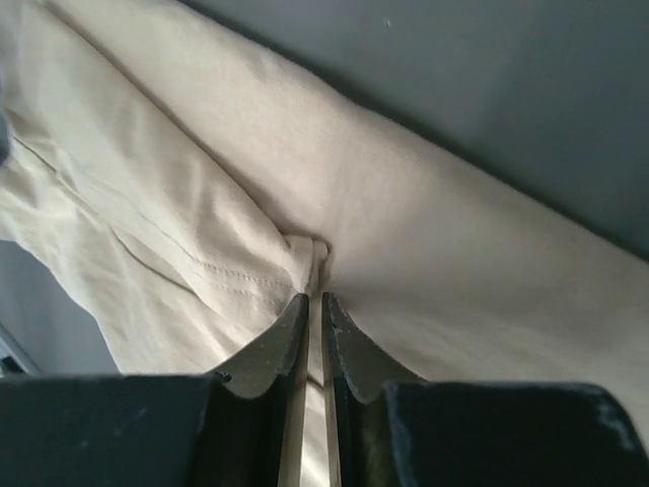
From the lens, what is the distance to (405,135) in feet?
0.37

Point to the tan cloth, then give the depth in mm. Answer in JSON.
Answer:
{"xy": [456, 253], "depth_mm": 116}

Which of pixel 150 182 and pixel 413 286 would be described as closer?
pixel 413 286

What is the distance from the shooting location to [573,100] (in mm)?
90

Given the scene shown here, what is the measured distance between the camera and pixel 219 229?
15.2cm

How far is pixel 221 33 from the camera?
136 millimetres

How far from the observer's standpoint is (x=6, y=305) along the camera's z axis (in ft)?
1.38

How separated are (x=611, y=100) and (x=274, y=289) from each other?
114mm

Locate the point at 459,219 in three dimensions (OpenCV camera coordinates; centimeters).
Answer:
(3.8, -0.8, 11.2)

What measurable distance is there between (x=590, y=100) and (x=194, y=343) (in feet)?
0.59

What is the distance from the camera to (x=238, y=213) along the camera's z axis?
147 mm

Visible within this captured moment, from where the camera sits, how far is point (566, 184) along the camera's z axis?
9.6 cm

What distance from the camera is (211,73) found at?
0.469 feet

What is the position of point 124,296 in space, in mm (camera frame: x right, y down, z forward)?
(-109, 27, 215)

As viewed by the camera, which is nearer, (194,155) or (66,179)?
(194,155)

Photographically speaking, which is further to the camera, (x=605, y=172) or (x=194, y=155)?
(x=194, y=155)

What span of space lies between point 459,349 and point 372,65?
0.09 m

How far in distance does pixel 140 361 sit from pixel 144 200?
10.0cm
